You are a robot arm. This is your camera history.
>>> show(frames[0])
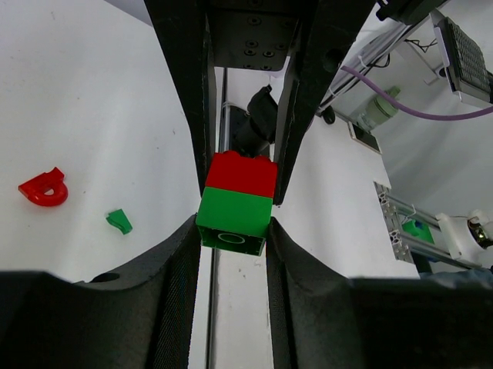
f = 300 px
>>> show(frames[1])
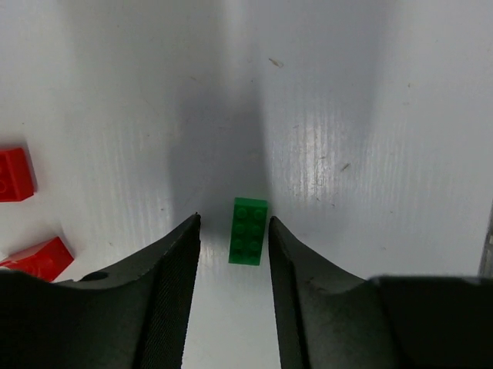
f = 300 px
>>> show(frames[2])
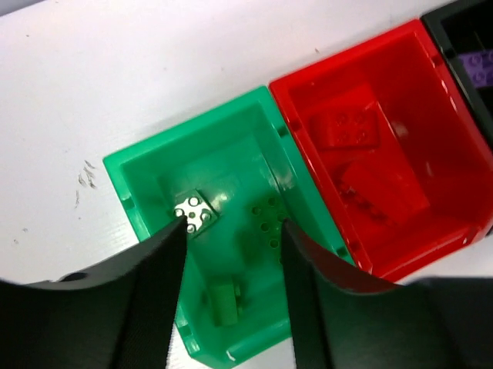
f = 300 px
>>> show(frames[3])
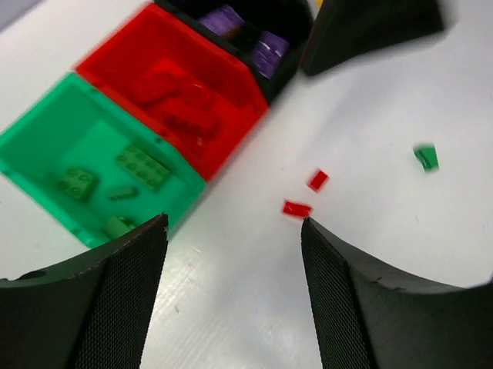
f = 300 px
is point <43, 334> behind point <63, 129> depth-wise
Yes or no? no
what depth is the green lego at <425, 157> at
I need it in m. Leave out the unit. 0.384
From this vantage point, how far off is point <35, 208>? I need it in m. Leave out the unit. 0.350
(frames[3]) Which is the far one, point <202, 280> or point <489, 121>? point <489, 121>
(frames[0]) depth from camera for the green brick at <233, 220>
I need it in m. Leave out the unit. 0.133
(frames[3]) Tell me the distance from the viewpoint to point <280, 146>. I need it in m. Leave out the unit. 0.389
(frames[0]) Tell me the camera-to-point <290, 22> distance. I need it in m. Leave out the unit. 0.134
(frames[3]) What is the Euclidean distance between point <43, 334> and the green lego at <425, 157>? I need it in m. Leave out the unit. 0.428
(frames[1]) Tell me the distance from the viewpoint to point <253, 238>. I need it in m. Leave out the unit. 0.148
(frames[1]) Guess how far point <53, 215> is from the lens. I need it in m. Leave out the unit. 0.152
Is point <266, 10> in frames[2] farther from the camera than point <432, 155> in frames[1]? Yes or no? yes
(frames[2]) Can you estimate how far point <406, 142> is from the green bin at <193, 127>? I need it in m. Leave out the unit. 0.193
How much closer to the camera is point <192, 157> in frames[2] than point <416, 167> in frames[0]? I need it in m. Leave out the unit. 1.047
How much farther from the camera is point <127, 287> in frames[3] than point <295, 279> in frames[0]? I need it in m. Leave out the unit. 0.026
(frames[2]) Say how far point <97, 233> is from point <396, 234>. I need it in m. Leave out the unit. 0.269
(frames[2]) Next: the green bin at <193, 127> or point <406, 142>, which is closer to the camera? green bin at <193, 127>
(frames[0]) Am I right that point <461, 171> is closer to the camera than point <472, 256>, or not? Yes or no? no
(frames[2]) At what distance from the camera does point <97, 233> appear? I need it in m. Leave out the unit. 0.269
